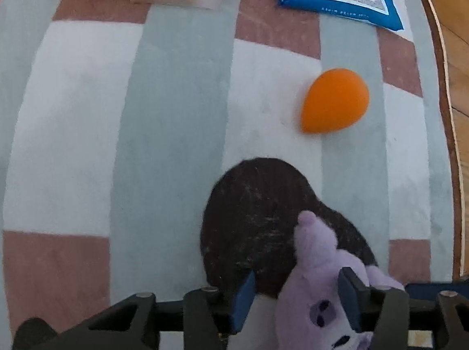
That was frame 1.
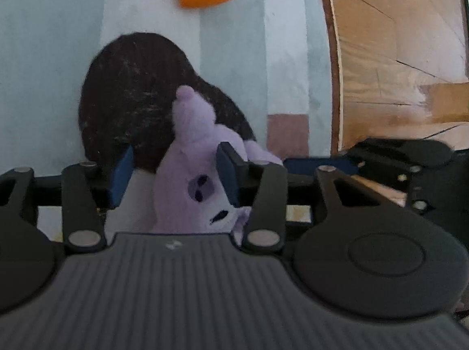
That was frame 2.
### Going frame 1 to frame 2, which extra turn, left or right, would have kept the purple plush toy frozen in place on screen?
Left.

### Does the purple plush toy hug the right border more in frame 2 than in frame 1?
No.

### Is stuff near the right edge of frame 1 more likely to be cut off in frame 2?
No.

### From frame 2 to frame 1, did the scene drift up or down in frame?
Down.

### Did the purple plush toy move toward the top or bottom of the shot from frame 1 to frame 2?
Top.

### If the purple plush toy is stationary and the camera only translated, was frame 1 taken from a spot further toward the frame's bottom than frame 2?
No.

